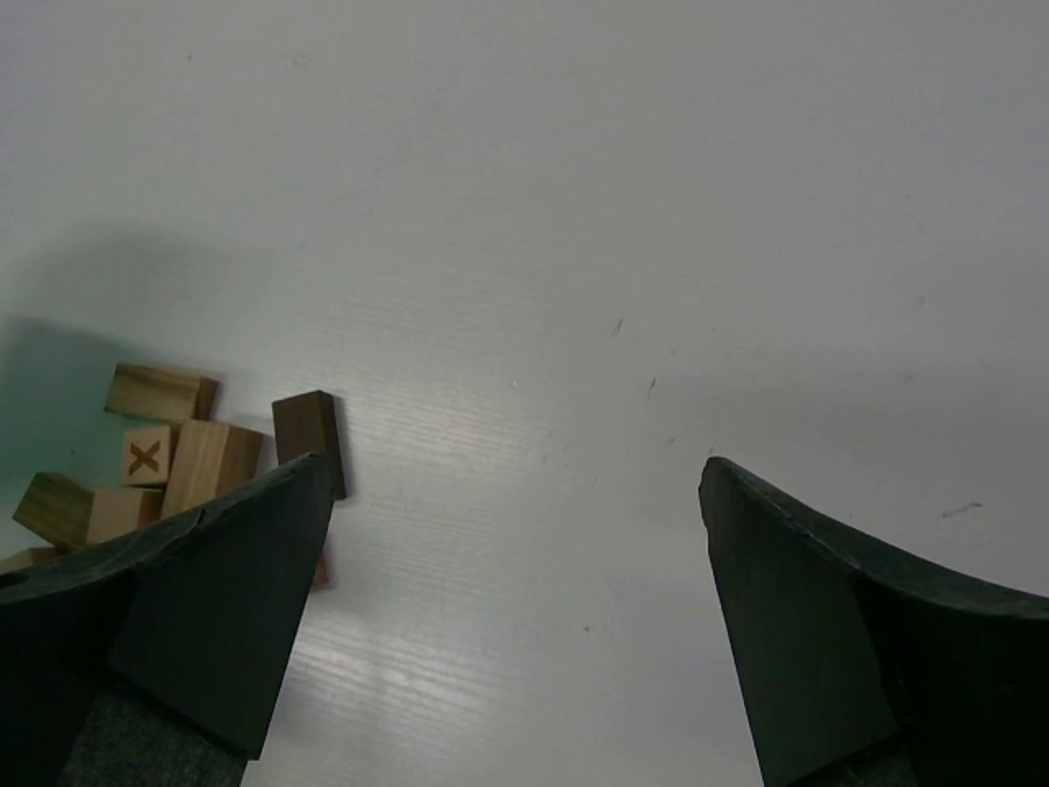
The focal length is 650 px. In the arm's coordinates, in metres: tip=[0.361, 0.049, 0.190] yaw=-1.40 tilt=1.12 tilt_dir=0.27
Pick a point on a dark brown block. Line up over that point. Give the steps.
Dark brown block: at (304, 418)
Going straight down, the gripper lands at: (600, 510)
Error right in the picture ≈ -0.156 m
Error up in the picture ≈ 0.047 m
Picture right, in the arm's axes = (cos(yaw), sin(yaw)) = (cos(-1.40), sin(-1.40)) = (0.170, -0.985)
Picture up, in the arm's axes = (-sin(yaw), cos(yaw)) = (0.985, 0.170)
Move = error right × picture right + error up × picture up = -0.156 × (0.170, -0.985) + 0.047 × (0.985, 0.170) = (0.020, 0.162) m
Goal = tip + move = (0.361, 0.049) + (0.020, 0.162) = (0.381, 0.211) m
Distance to move = √(0.020² + 0.162²) = 0.163 m
Lined up before the move (within 0.02 m)? 0.163 ≥ 0.02, so no
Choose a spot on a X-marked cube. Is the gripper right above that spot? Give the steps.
X-marked cube: at (151, 443)
Going straight down, the gripper lands at: (600, 510)
Error right in the picture ≈ -0.235 m
Error up in the picture ≈ 0.033 m
Picture right, in the arm's axes = (cos(yaw), sin(yaw)) = (cos(-1.40), sin(-1.40)) = (0.170, -0.985)
Picture up, in the arm's axes = (-sin(yaw), cos(yaw)) = (0.985, 0.170)
Move = error right × picture right + error up × picture up = -0.235 × (0.170, -0.985) + 0.033 × (0.985, 0.170) = (-0.007, 0.237) m
Goal = tip + move = (0.361, 0.049) + (-0.007, 0.237) = (0.354, 0.286) m
Distance to move = √((-0.007)² + 0.237²) = 0.237 m
Lined up (within 0.02 m)? 0.237 ≥ 0.02, so no
